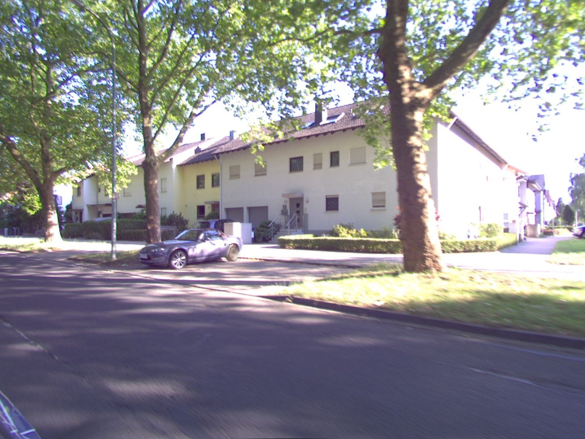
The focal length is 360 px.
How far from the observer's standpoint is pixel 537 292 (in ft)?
21.1

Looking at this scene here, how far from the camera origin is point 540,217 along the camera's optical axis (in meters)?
66.2

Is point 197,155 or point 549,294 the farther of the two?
point 197,155

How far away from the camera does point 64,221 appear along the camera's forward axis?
1752 inches

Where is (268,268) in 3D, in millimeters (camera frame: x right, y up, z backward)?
(-793, -1535, -11773)

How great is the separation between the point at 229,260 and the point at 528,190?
4978 cm

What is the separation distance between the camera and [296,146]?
81.0ft

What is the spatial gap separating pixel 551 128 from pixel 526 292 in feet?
18.0

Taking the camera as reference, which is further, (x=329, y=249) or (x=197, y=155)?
(x=197, y=155)

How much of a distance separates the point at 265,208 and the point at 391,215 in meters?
9.74

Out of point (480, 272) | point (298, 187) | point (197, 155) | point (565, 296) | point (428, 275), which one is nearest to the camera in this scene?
point (565, 296)

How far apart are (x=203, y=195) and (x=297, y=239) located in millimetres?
16244

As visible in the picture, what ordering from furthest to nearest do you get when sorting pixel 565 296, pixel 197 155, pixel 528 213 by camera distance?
pixel 528 213, pixel 197 155, pixel 565 296

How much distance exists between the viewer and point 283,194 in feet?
83.0

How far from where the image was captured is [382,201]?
20921 millimetres

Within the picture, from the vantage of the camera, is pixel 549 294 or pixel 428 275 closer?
pixel 549 294

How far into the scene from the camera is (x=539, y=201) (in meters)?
66.2

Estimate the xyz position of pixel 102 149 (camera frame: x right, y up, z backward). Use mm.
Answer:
(-12258, 4378, -23297)

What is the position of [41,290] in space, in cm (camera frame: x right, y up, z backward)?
(-583, -160, -841)

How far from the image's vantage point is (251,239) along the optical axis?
73.9ft

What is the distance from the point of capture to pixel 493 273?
363 inches

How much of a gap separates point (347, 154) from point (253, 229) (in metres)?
7.34

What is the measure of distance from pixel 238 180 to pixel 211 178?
5.30m
